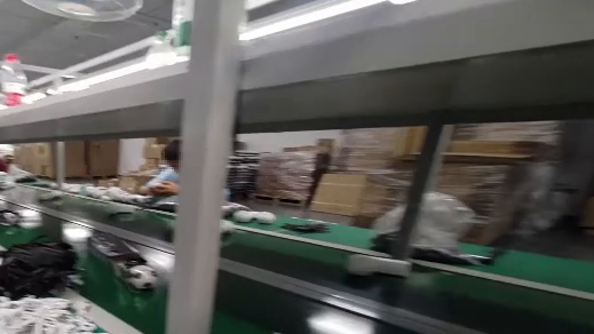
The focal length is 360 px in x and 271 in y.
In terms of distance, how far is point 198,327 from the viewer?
15.77 inches

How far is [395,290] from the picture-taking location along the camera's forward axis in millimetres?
1221

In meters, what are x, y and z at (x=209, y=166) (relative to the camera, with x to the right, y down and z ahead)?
(-0.082, -0.005, 0.374)

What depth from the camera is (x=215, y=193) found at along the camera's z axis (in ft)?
1.25

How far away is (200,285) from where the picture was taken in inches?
15.35

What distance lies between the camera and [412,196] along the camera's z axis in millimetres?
1122

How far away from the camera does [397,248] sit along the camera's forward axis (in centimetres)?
114.3

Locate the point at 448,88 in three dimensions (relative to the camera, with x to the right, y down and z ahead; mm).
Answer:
(285, -209, 1037)

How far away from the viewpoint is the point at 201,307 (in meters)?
0.40

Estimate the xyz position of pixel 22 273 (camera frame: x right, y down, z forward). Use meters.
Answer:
(-0.475, 0.253, 0.517)

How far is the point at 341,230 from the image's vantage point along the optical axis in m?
1.36

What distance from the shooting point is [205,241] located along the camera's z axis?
0.38 meters
